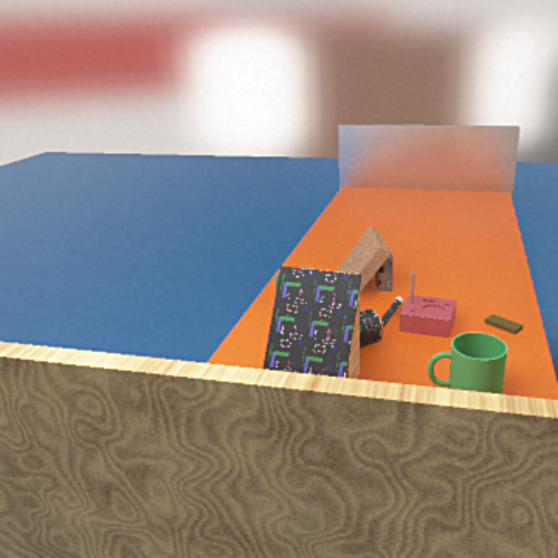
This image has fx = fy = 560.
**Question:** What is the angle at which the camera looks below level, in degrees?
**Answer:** 24

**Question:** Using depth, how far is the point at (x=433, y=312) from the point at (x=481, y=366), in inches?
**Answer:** 10.7

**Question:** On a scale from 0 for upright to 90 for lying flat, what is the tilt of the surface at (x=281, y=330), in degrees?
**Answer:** 35

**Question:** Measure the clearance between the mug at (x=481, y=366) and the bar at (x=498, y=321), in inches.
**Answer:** 7.2

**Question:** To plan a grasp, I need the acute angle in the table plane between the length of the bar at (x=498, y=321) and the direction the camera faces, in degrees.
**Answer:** 38

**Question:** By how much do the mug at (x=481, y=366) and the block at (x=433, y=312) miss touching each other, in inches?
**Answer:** 5.4

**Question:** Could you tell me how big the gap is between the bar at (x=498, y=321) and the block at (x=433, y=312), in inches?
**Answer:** 2.3

